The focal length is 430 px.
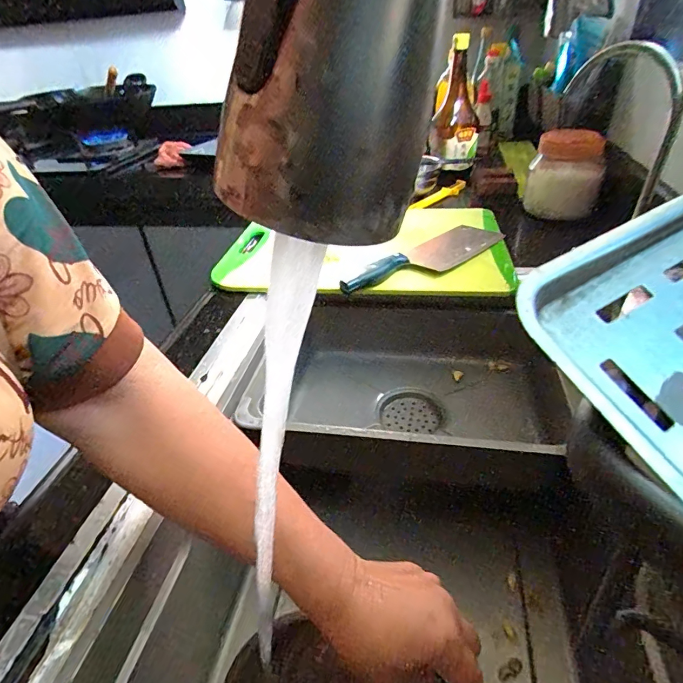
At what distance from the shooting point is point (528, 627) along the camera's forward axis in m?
0.410

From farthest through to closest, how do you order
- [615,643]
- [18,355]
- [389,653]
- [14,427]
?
[615,643]
[389,653]
[18,355]
[14,427]

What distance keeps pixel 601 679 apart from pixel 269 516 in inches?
14.42

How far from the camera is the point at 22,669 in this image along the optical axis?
9.91 inches

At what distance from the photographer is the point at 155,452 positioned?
0.263 meters

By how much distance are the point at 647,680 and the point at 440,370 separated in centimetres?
36.8

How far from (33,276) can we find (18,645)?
22.5cm

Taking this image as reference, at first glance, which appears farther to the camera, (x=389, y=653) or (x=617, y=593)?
(x=617, y=593)

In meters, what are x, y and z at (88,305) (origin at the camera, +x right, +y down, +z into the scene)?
(-0.138, -0.020, 0.235)

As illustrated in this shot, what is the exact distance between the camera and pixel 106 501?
0.335 meters

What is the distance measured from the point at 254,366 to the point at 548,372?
37.5 centimetres

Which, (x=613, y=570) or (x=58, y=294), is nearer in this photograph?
(x=58, y=294)

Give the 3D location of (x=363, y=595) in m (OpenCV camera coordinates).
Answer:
(0.014, 0.162, 0.274)

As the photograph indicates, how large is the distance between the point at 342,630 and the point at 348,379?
0.367 m

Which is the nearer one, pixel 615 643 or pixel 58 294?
pixel 58 294

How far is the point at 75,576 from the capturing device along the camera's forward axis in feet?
0.950

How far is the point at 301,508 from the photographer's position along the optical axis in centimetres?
29.6

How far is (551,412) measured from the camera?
1.798 ft

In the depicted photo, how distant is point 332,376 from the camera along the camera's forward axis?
24.48 inches

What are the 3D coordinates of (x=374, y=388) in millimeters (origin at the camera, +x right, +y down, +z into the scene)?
(47, 67, 608)

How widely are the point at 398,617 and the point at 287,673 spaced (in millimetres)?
162

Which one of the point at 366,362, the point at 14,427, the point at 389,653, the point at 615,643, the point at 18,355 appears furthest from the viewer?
the point at 366,362

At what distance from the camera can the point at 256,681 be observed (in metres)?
0.360
